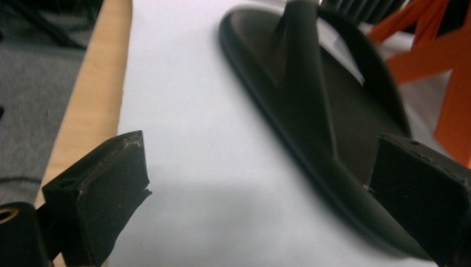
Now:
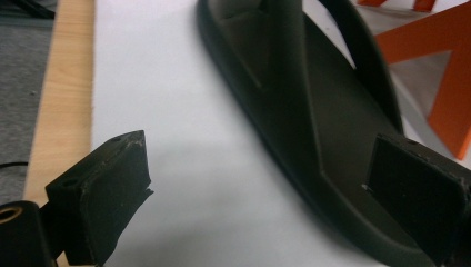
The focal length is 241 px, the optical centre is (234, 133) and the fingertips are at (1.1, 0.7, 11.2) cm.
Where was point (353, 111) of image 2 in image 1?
[364, 118]
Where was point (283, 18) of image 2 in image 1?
[300, 29]
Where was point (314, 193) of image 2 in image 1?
[329, 180]
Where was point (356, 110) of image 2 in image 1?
[366, 117]
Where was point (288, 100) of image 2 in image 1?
[304, 94]
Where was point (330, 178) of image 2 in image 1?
[344, 163]
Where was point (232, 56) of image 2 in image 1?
[252, 61]
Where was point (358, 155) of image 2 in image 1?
[369, 153]
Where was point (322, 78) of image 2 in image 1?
[334, 88]
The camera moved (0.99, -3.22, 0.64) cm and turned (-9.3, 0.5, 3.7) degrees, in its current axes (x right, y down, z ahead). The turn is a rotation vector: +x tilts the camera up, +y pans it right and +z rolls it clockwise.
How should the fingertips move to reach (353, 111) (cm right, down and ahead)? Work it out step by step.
In image 1: (364, 118)
Lens distortion: small
Corrected for the turn = (364, 118) rotated by (9.3, -0.5, -3.7) degrees = (362, 70)
Disparity in y = 70 − 111 = -41 px
Pixels from centre = 70 − 133 = -63 px
Depth = (focal length × move down − pixels from centre × move ahead) / disparity = (241 × (-3.22) − (-63) × 0.64) / (-41) = (-776.02 − (-40.32)) / (-41) = -735.7 / (-41) = 17.9 cm
Right of the camera = (x − centre x) × depth / focal length = (353 − 234) × 17.9 / 241 = 8.8 cm
Down from the camera = (y − centre y) × depth / focal length = (111 − 133) × 17.9 / 241 = -1.6 cm
Offset = (right, down, depth) − fingertips = (8.8, -1.6, 17.9) − (1.1, 0.7, 11.2) = (7.7, -2.3, 6.7) cm
If I closed now, would that point be between the fingertips? no
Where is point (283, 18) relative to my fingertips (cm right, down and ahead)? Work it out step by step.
In image 1: (300, 29)
Lens distortion: small
Corrected for the turn = (300, 29) rotated by (9.3, -0.5, -3.7) degrees = (295, -26)
Disparity in y = -26 − 18 = -44 px
Pixels from centre = -26 − 133 = -159 px
Depth = (focal length × move down − pixels from centre × move ahead) / disparity = (241 × (-3.22) − (-159) × 0.64) / (-44) = (-776.02 − (-101.76)) / (-44) = -674.26 / (-44) = 15.3 cm
Right of the camera = (x − centre x) × depth / focal length = (283 − 234) × 15.3 / 241 = 3.1 cm
Down from the camera = (y − centre y) × depth / focal length = (18 − 133) × 15.3 / 241 = -7.3 cm
Offset = (right, down, depth) − fingertips = (3.1, -7.3, 15.3) − (1.1, 0.7, 11.2) = (2.0, -8.0, 4.1) cm
If I closed now, would that point be between the fingertips? no
